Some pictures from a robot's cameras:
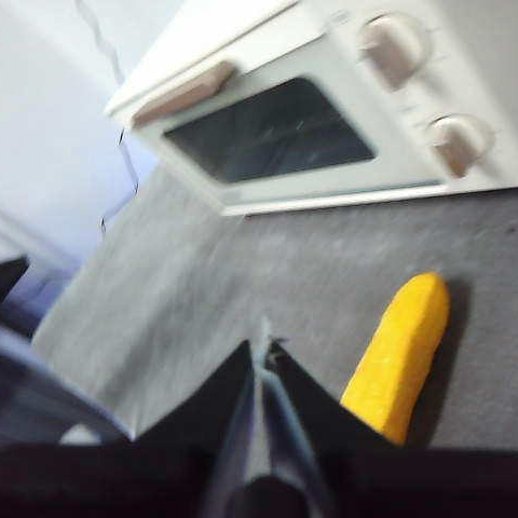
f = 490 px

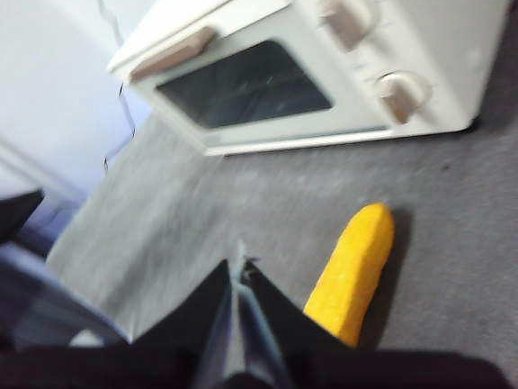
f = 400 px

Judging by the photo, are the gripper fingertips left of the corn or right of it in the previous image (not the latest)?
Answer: Left
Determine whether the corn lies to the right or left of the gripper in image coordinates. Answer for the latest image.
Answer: Right
